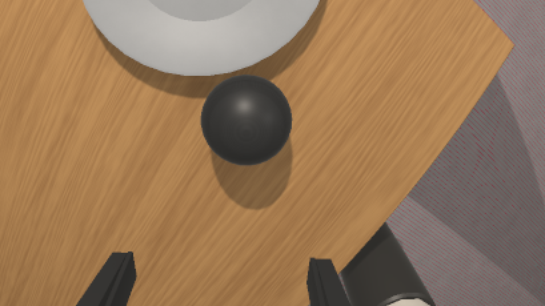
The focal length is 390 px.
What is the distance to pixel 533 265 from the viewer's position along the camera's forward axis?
122.9 centimetres

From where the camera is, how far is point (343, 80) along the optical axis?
31.0 centimetres

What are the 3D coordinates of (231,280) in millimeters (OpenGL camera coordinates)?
(-40, -126, -367)

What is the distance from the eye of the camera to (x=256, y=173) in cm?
33.2

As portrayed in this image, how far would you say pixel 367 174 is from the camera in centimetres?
33.9

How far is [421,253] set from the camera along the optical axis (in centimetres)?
116.2

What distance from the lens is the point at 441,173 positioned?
1074 millimetres

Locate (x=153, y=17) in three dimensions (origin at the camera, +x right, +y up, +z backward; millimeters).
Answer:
(-90, 106, -278)

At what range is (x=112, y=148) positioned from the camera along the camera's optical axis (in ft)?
1.04

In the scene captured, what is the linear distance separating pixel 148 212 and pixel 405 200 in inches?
36.00

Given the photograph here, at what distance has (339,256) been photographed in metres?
0.36
